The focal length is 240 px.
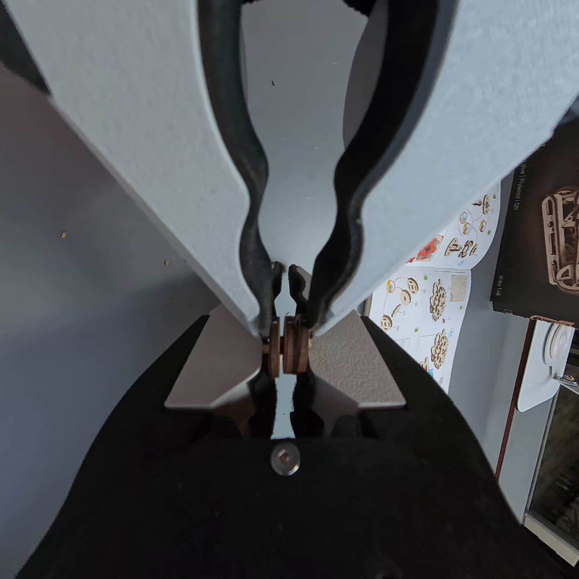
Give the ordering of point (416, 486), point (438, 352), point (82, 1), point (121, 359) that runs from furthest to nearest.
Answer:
point (438, 352)
point (121, 359)
point (416, 486)
point (82, 1)

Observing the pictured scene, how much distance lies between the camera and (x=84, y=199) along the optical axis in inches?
4.19

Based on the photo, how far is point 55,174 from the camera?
101 mm

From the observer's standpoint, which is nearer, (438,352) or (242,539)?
(242,539)

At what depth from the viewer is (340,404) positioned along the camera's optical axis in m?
0.066

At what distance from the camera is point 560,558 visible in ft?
4.927

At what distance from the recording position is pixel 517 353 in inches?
13.49

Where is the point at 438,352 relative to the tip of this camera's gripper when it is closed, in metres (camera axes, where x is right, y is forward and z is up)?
(0.155, 0.097, -0.078)

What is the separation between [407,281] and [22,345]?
240mm

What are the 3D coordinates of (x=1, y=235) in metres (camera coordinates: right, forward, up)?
(-0.115, 0.097, 0.021)

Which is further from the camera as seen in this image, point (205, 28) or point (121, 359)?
point (121, 359)

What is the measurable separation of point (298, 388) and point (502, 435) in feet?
1.336

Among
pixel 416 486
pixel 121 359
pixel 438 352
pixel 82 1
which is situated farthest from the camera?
pixel 438 352

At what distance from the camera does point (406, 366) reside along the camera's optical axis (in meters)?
0.075

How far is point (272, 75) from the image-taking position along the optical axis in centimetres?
13.3

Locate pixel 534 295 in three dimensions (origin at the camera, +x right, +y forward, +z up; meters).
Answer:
(0.249, 0.247, -0.006)

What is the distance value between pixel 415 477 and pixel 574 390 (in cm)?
54.1

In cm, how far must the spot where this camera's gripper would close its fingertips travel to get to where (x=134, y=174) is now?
12.0

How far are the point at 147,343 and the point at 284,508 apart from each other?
11.2 cm

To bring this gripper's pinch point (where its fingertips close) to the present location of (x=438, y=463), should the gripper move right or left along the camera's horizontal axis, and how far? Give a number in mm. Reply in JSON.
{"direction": "right", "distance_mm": 34}

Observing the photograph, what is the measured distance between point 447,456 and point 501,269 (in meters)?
0.302

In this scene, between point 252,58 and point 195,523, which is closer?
point 195,523

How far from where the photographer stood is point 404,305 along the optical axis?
0.688ft

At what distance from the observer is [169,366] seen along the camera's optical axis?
0.075 metres

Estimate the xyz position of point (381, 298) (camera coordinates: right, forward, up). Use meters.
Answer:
(0.074, 0.195, -0.007)

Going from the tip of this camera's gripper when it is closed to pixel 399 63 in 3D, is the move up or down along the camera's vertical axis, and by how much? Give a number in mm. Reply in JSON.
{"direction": "up", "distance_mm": 17}
